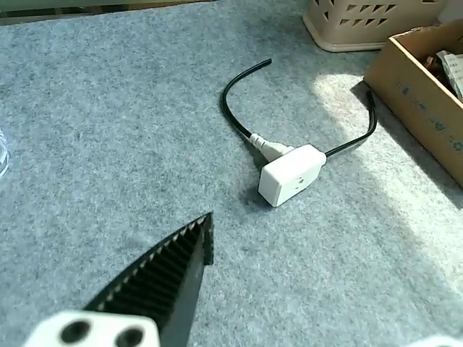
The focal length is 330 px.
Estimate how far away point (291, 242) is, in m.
0.227
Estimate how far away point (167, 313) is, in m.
0.083
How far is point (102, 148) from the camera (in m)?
0.236
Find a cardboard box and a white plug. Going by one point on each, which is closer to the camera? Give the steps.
Cardboard box: at (428, 110), depth ≈ 28.3 cm
White plug: at (290, 173), depth ≈ 22.4 cm
Compare the depths: 22.4 < 28.3
Closer to the camera: white plug
